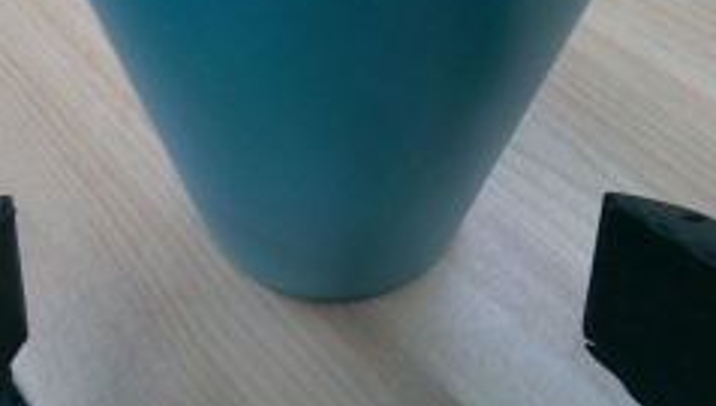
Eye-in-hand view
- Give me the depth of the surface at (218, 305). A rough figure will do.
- about 14 centimetres
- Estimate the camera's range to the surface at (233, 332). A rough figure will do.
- about 14 centimetres
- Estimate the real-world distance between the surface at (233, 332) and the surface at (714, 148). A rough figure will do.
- about 12 centimetres
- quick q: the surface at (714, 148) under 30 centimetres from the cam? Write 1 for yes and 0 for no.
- 1
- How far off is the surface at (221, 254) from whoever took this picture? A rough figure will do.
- about 15 centimetres
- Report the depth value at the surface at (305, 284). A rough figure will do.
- about 14 centimetres
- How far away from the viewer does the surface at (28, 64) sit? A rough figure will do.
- about 18 centimetres
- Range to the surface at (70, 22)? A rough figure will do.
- about 19 centimetres
